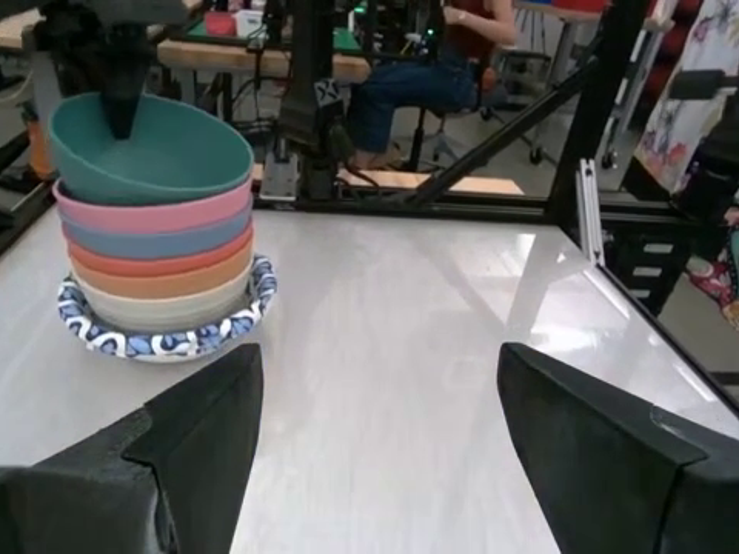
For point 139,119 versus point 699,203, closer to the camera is point 139,119.
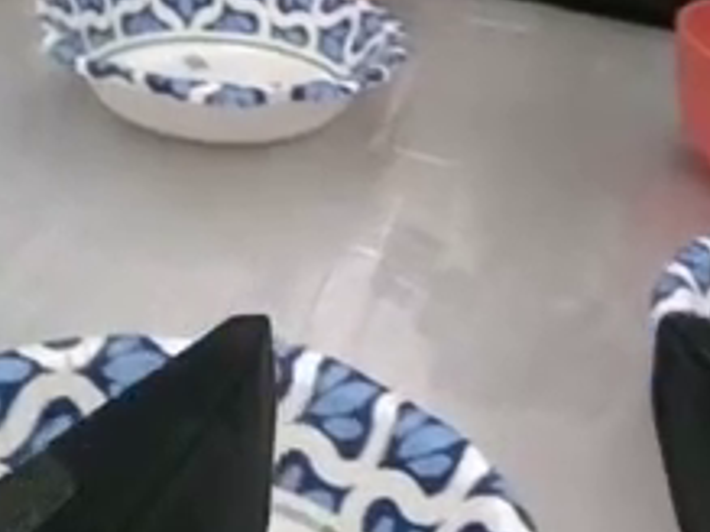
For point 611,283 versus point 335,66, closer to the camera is point 611,283.
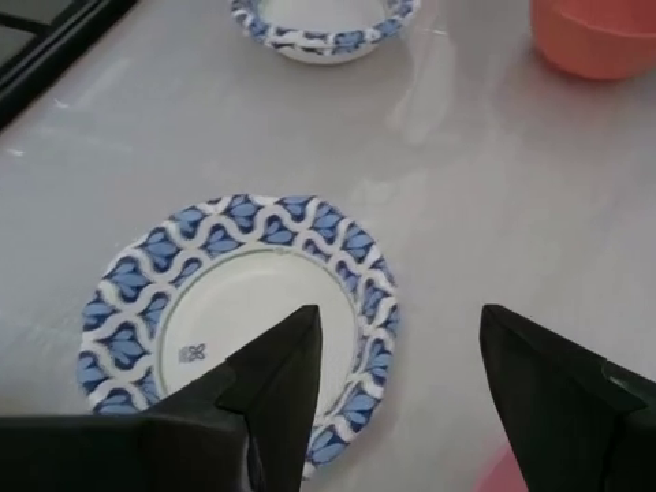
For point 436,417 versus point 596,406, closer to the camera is point 596,406.
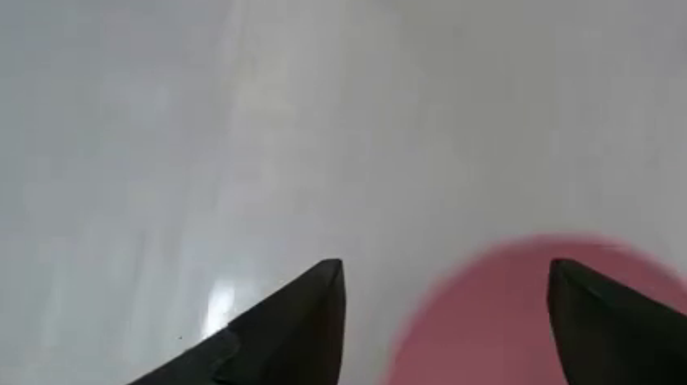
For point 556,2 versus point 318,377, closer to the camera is point 318,377.
